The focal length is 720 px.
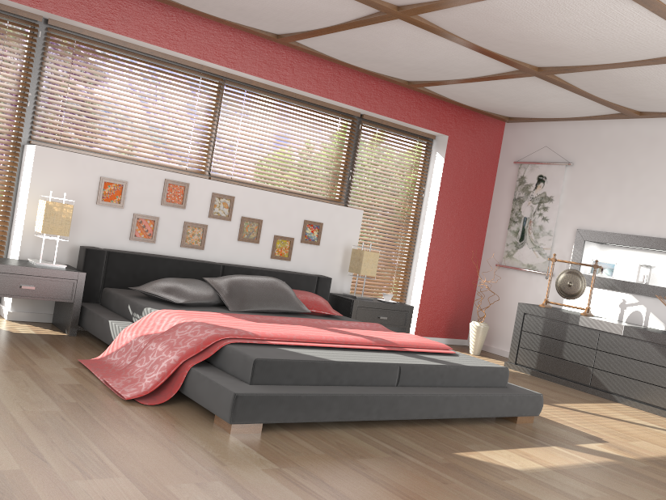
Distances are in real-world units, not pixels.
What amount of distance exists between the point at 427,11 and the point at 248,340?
227cm

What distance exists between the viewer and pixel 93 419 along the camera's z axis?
2.99 metres

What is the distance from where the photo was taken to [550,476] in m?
3.33

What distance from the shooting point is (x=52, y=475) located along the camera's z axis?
7.66 feet

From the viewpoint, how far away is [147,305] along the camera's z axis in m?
4.44

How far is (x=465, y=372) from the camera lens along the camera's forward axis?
13.7 feet

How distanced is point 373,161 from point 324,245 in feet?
3.76

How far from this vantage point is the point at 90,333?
190 inches

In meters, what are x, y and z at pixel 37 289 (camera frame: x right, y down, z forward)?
(-1.87, 0.25, 4.48)

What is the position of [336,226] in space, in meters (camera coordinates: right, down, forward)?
(0.03, -0.20, 6.38)

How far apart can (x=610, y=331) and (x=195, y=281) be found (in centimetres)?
335

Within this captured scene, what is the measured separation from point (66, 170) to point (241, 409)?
264 cm

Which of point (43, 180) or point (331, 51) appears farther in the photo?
point (331, 51)

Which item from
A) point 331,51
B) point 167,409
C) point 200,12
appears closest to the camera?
point 167,409

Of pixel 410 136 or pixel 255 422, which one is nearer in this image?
pixel 255 422

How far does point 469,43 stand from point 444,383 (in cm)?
232

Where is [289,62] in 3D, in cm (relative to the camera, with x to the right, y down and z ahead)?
(-36, -157, 602)

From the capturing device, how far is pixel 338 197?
6.70 metres

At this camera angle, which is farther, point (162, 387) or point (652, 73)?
point (652, 73)

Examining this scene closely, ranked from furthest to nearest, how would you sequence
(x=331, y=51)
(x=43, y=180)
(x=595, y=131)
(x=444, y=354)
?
(x=595, y=131) → (x=331, y=51) → (x=43, y=180) → (x=444, y=354)

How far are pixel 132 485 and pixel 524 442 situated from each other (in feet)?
7.57

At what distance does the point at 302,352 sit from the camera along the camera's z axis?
3699 mm

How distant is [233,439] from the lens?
10.0 ft
